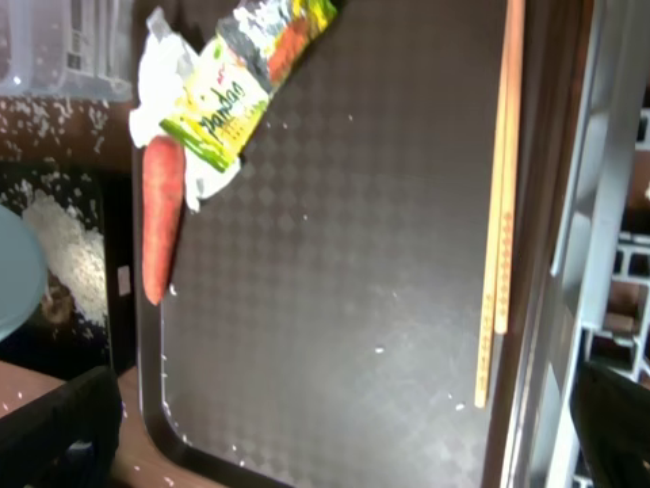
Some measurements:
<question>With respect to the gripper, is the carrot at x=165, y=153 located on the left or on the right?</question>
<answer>For the carrot at x=165, y=153, it's left.</answer>
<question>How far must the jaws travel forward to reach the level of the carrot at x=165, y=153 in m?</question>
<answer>Close to 0.239m.</answer>
